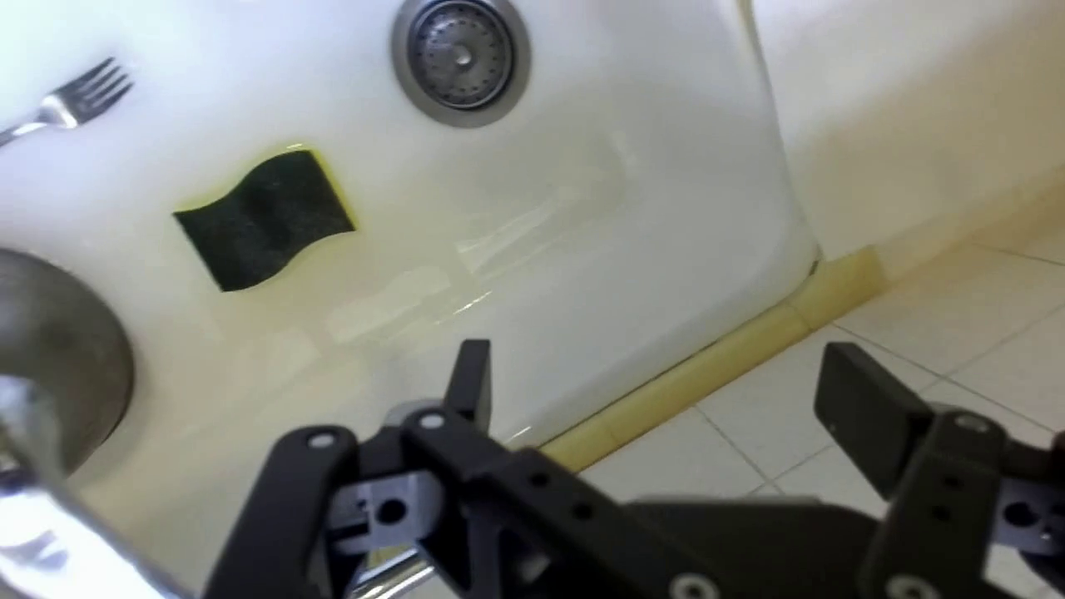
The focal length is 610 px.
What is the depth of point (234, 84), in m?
0.456
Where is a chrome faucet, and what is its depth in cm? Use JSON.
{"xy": [54, 541], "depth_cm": 15.0}
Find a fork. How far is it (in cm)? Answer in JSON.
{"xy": [79, 96], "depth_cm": 43.4}
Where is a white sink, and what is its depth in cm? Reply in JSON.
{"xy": [707, 167], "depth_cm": 46.0}
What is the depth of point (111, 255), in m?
0.472
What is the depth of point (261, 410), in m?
0.529
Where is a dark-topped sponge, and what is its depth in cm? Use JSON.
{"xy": [265, 220], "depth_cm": 46.9}
